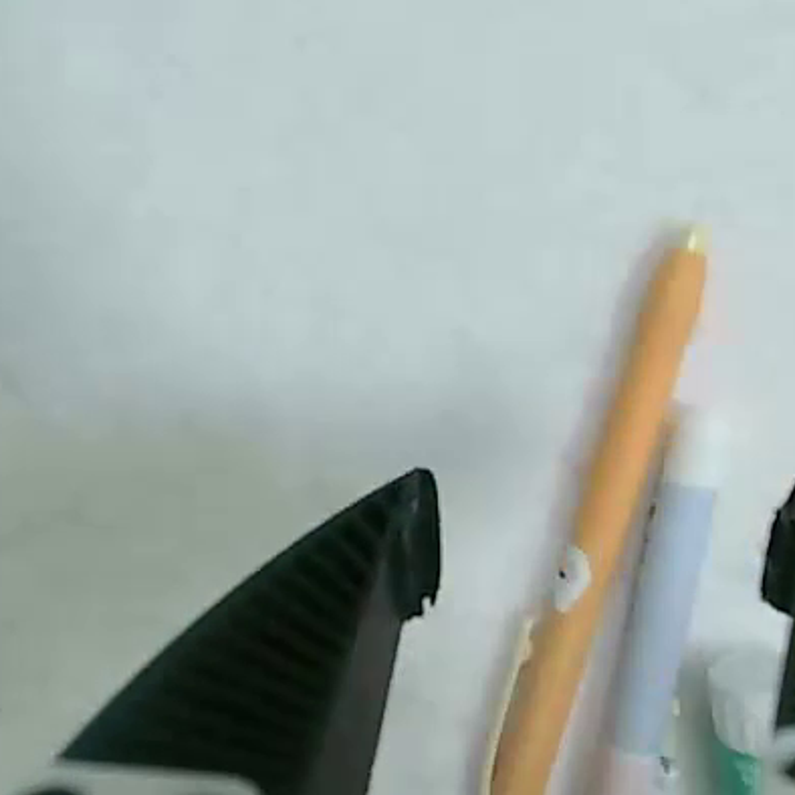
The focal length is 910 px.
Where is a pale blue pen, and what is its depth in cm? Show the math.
Position in the image: (628, 779)
Endpoints: (624, 632), (685, 644)
Apparent size = √((685 − 624)² + (644 − 632)²) = 62 px
Real size ≈ 1.3 cm
Depth = focal length × real size / apparent size = 910 × 1.3 / 62 = 19.1 cm
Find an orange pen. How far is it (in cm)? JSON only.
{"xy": [555, 650], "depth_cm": 18.8}
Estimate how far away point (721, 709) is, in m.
0.187
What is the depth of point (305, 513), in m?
0.195
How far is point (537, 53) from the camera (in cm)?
18.3
